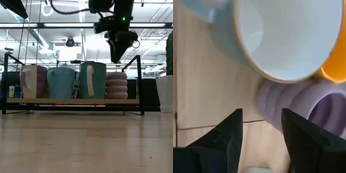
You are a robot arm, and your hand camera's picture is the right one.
how far from the ribbed lavender mug at pixel (x=308, y=108) are the gripper tips right now
Answer in a sentence. It measures 0.077 meters.
